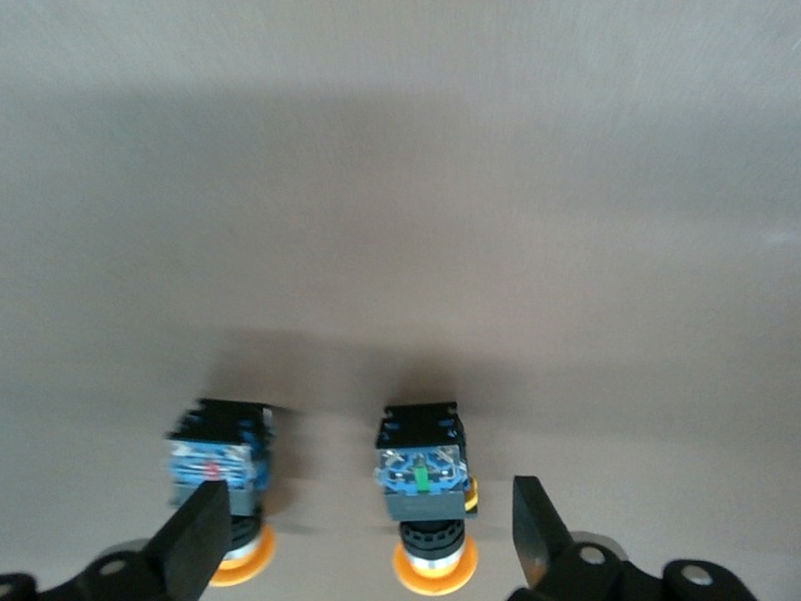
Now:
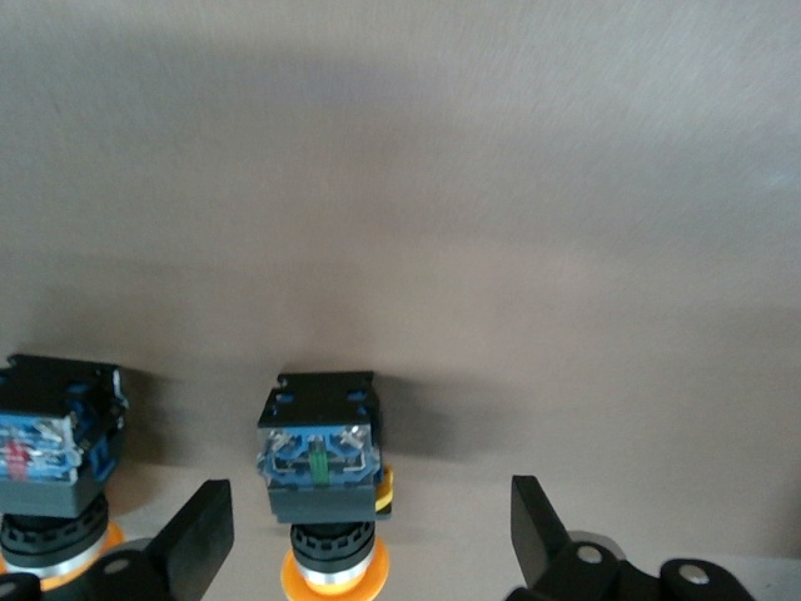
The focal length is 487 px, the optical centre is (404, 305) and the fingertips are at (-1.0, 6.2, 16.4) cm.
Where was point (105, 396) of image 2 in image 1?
[261, 427]
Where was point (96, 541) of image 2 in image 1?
[257, 534]
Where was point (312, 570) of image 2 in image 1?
[418, 557]
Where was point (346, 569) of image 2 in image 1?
[444, 557]
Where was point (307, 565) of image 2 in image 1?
[414, 553]
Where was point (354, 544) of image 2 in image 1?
[450, 537]
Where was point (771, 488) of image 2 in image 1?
out of view
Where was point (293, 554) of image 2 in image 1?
[402, 544]
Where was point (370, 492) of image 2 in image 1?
[461, 496]
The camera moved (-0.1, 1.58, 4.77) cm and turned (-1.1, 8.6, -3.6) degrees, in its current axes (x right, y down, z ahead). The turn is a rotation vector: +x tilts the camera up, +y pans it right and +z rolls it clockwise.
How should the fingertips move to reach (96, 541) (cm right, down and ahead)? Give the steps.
In image 1: (257, 534)
Lens distortion: small
Without the rotation = (257, 534) rotated by (1.1, -8.6, 3.6) degrees = (160, 524)
Parallax in x = 160 − 96 = 64 px
Pixels from centre = 160 − 404 = -244 px
Depth = (focal length × move right − pixels from centre × move ahead) / parallax = (487 × (-0.1) − (-244) × 4.77) / 64 = (-48.7 − (-1163.88)) / 64 = 1115.18 / 64 = 17.4 cm
Right of the camera ≈ -11.2 cm
Down from the camera ≈ 8.5 cm
From the fingertips = (right, down, depth) − fingertips = (-11.2, 8.5, 17.4) − (-1.0, 6.2, 16.4) = (-10.2, 2.3, 1.0) cm
Is that point where the fingertips would close? no
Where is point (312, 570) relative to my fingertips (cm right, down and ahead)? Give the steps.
In image 1: (418, 557)
Lens distortion: small
Without the rotation = (418, 557) rotated by (1.1, -8.6, 3.6) degrees = (329, 546)
Parallax in y = 546 − 570 = -24 px
Pixels from centre = 546 − 305 = 241 px
Depth = (focal length × move down − pixels from centre × move ahead) / parallax = (487 × 1.58 − 241 × 4.77) / (-24) = (769.46 − 1149.57) / (-24) = -380.11 / (-24) = 15.8 cm
Right of the camera = (x − centre x) × depth / focal length = (312 − 404) × 15.8 / 487 = -3.0 cm
Down from the camera = (y − centre y) × depth / focal length = (570 − 305) × 15.8 / 487 = 8.6 cm
From the fingertips = (right, down, depth) − fingertips = (-3.0, 8.6, 15.8) − (-1.0, 6.2, 16.4) = (-2.0, 2.4, -0.6) cm
Is that point where the fingertips would close? no
